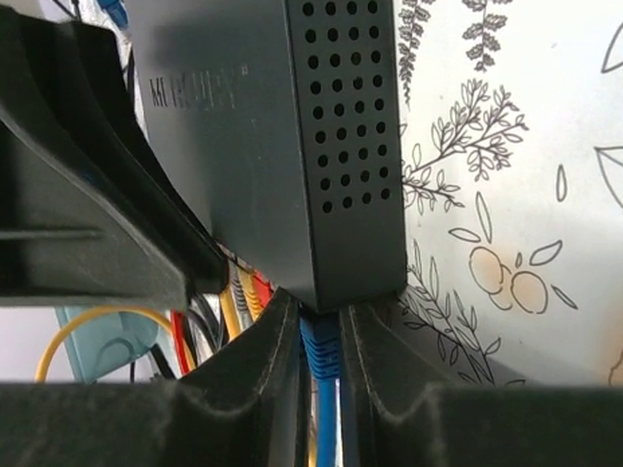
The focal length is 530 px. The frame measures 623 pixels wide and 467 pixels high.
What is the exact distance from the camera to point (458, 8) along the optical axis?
94 mm

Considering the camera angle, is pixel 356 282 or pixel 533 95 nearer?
pixel 533 95

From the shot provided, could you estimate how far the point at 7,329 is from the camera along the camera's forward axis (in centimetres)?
75.0

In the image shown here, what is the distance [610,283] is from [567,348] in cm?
1.6

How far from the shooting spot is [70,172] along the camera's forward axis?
162 millimetres

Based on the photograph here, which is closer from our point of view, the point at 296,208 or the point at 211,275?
the point at 296,208

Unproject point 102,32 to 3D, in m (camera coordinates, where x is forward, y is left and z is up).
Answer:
(0.210, 0.083, 0.080)

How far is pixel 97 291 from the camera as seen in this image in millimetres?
170

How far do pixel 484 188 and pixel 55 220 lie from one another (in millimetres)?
137

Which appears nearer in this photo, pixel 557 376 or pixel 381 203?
pixel 557 376

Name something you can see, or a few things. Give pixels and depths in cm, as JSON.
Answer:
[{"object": "switch", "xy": [258, 98], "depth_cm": 12.2}, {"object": "blue plug", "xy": [321, 346], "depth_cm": 14.2}]

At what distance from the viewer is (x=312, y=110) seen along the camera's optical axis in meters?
0.108

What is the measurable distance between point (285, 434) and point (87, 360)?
0.466 m

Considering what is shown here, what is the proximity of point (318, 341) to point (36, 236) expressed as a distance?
3.89 inches

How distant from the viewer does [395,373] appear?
83 millimetres

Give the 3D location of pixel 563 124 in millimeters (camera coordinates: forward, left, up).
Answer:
(80, -39, 17)

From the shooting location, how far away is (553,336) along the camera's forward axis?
0.299 feet

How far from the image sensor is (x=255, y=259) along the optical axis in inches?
5.86
